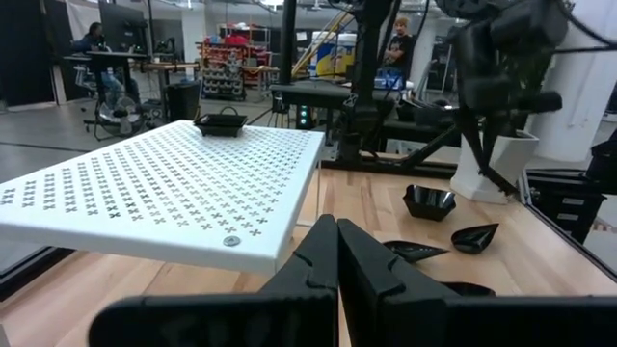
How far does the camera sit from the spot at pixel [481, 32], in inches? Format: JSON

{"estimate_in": 16.0}

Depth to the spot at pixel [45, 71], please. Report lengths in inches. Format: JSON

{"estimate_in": 148.1}

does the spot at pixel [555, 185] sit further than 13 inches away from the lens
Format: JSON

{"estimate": true}

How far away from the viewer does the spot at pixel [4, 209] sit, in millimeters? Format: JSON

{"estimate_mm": 198}

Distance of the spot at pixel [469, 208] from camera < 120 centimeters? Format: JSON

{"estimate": true}

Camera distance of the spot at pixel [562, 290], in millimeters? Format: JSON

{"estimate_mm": 400}

